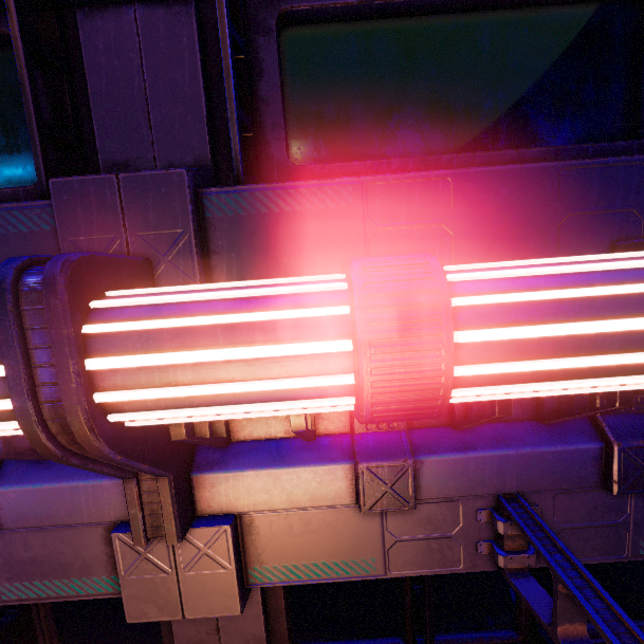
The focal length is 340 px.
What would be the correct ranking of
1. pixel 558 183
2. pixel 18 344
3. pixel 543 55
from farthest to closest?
pixel 543 55 > pixel 558 183 > pixel 18 344

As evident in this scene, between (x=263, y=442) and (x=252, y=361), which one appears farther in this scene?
(x=263, y=442)

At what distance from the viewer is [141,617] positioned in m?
2.54

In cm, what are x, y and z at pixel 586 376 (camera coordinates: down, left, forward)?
(27, -128, 161)

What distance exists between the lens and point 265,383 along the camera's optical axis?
5.12 ft

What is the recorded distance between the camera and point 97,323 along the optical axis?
157 cm

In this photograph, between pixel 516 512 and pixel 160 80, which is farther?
pixel 160 80

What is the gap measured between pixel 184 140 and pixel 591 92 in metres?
3.38

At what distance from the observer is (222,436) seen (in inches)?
100

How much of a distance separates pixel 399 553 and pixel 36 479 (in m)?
2.81

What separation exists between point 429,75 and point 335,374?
2.75 metres

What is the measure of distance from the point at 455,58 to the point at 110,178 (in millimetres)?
2824

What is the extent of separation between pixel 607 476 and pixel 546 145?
270 cm

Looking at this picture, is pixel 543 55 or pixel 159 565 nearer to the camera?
pixel 159 565

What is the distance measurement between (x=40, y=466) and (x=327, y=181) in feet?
9.95

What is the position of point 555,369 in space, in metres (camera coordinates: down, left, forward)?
(0.23, -1.10, 1.57)

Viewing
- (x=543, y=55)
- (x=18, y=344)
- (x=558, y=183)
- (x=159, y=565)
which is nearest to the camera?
(x=18, y=344)

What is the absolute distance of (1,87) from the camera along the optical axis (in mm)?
2892

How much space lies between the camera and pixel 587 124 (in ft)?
9.35

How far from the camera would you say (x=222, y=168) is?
277 centimetres

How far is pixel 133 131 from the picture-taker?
2637 millimetres

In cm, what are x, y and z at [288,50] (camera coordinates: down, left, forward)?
(-224, 28, 282)

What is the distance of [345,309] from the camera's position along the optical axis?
1519 mm
